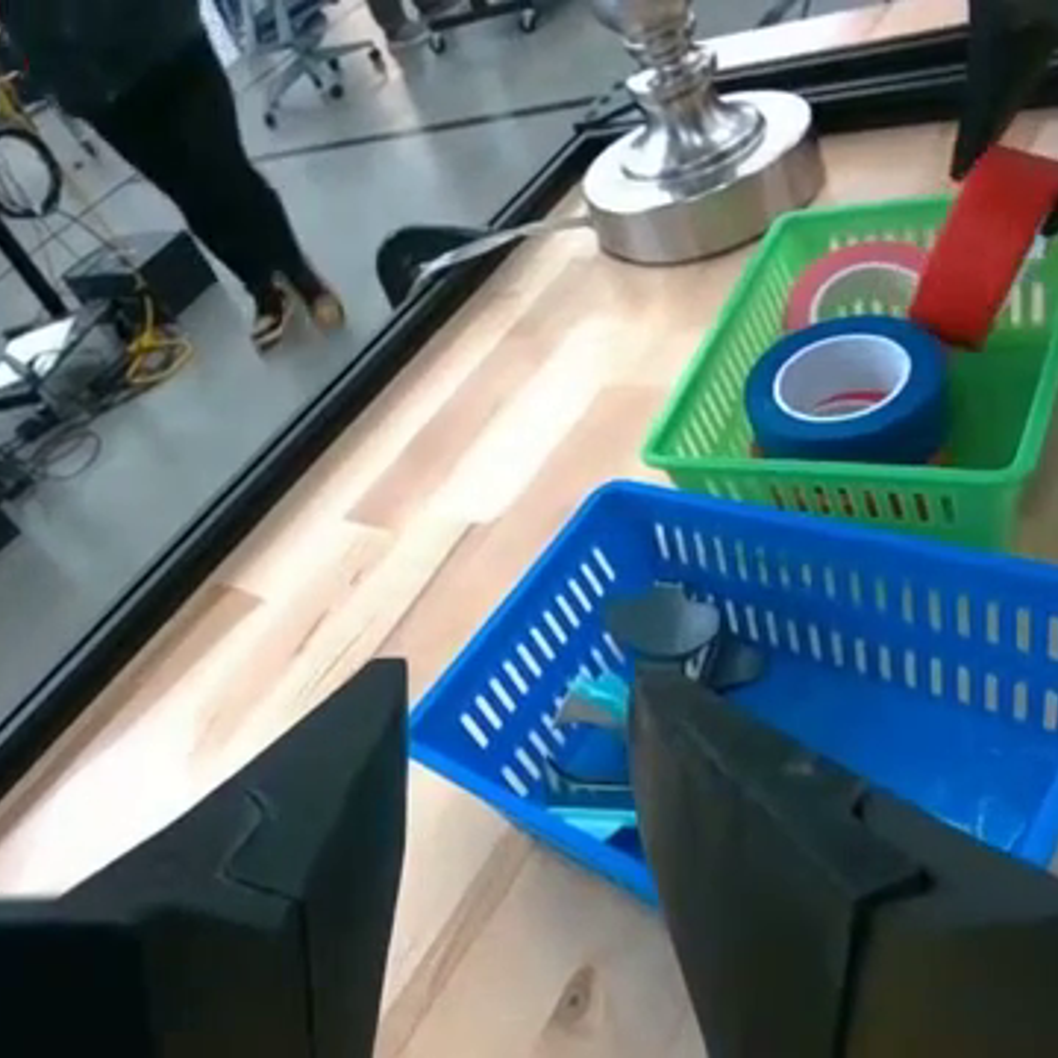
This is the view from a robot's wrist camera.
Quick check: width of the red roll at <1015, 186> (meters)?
My estimate is 0.026 meters.
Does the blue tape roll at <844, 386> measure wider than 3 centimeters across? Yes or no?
Yes
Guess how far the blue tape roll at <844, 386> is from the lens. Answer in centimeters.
Maybe 33.0 centimeters.
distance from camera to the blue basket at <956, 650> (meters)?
0.259 meters, roughly.
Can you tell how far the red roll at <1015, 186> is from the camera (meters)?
Estimated at 0.290 meters.
